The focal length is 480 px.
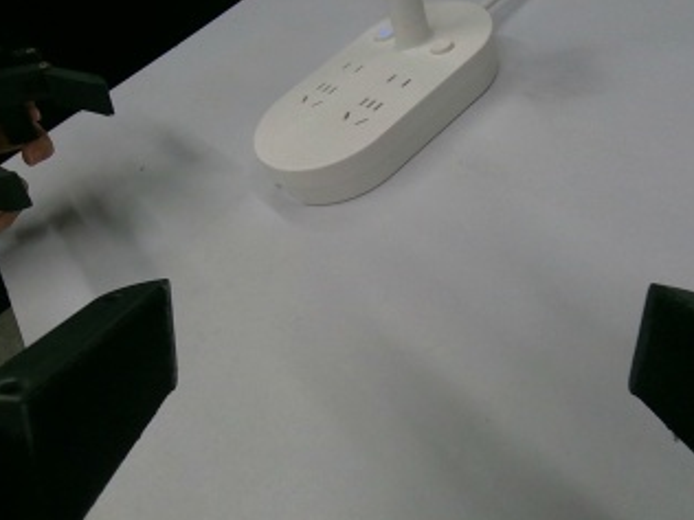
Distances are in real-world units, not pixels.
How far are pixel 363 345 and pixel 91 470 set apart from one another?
160 millimetres

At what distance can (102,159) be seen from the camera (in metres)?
0.43

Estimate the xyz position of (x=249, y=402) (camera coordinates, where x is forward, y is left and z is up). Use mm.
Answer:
(226, 46, -67)

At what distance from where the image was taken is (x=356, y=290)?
24.3 cm

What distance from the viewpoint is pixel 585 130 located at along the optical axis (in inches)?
10.03

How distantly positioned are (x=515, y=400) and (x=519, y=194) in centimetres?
10.9

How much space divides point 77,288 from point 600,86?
353mm

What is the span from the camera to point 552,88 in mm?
284

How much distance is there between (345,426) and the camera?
0.20 meters

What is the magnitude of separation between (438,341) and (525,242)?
6.5cm

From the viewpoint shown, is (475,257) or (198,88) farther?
(198,88)

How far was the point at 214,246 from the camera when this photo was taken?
0.30 m

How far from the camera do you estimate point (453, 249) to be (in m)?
0.24

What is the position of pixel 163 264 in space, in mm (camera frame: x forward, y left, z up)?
(310, 118, -3)

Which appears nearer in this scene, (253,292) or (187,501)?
(187,501)

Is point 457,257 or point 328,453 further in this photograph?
point 457,257

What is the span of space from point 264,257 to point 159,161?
174mm

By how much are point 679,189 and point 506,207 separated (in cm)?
7.6

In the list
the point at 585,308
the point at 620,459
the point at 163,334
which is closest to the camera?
the point at 163,334

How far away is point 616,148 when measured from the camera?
0.24 m

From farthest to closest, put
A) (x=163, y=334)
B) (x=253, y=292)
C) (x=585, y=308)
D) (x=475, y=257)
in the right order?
(x=253, y=292) → (x=475, y=257) → (x=585, y=308) → (x=163, y=334)

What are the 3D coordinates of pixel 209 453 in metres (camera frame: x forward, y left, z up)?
(0.217, 0.062, -0.088)

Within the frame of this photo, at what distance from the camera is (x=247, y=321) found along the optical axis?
0.26 meters
